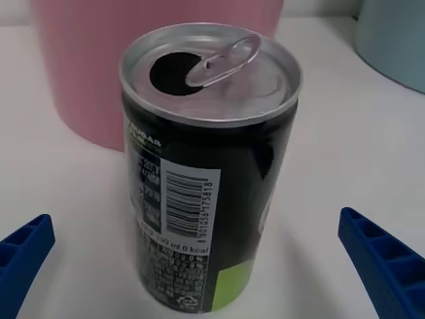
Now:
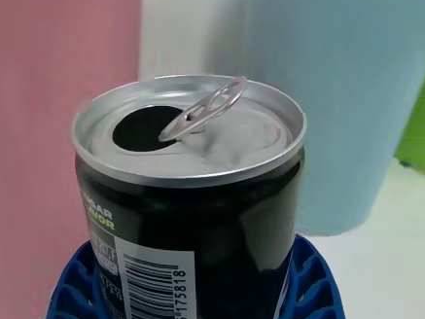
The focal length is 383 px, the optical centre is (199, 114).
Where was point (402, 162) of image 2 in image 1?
out of view
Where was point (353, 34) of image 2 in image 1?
out of view
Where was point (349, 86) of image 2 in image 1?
out of view
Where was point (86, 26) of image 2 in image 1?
out of view
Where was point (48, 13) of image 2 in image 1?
out of view
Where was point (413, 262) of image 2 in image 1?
out of view
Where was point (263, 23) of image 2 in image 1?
out of view
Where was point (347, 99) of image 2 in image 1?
out of view
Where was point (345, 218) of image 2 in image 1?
out of view
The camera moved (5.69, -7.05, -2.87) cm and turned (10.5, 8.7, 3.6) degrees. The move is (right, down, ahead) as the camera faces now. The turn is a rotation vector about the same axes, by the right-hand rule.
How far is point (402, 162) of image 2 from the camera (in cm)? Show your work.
Match in image 1: out of view, so can't triangulate
Depth ≈ 45.5 cm
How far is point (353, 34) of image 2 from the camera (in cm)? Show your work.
Match in image 1: out of view, so can't triangulate
Depth ≈ 25.0 cm
